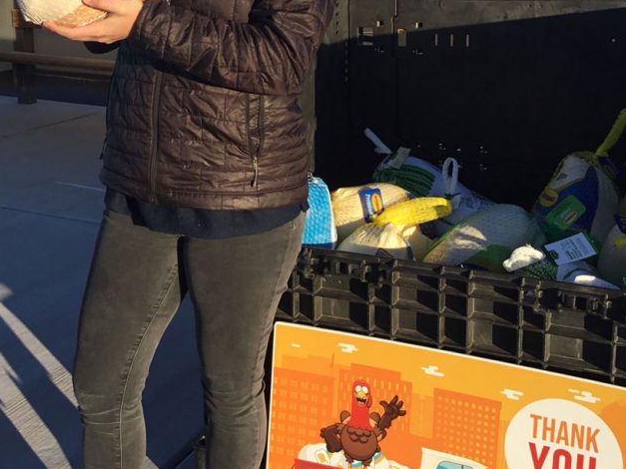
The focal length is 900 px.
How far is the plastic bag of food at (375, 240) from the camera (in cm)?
243.9
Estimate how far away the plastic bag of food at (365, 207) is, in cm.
268.9
